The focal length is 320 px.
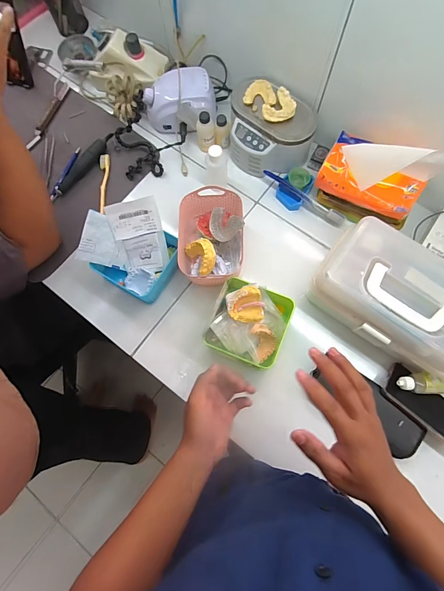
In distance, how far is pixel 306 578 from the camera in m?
0.27

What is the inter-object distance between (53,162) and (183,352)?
1.673 feet

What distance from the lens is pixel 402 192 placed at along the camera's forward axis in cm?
54.1

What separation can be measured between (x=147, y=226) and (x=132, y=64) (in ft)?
1.25

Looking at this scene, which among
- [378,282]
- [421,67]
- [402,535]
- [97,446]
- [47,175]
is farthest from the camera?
[97,446]

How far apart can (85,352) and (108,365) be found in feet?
0.84

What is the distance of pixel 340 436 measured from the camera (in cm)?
33.2

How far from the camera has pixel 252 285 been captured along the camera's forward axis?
543mm

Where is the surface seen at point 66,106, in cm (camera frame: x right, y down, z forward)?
(-36.0, -43.8, 73.1)

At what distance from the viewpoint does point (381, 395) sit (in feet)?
1.75

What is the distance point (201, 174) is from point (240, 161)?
0.09m

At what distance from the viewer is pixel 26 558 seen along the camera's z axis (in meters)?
1.19

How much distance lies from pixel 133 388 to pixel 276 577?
1.46 meters

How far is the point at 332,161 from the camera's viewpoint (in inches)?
22.41

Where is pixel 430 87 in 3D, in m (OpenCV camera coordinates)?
(0.378, -0.378, 0.575)

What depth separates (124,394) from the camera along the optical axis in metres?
1.59

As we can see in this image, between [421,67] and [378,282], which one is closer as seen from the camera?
[378,282]

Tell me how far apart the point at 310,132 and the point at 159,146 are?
32.2cm

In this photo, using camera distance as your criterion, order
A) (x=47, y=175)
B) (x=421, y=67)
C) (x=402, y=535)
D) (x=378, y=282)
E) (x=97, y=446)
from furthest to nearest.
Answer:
1. (x=97, y=446)
2. (x=47, y=175)
3. (x=421, y=67)
4. (x=378, y=282)
5. (x=402, y=535)

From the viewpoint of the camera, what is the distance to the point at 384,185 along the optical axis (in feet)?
1.80

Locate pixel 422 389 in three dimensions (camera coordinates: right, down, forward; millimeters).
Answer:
(330, 155, 520)

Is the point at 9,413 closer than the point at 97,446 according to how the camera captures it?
Yes

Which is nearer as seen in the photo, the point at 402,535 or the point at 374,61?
the point at 402,535
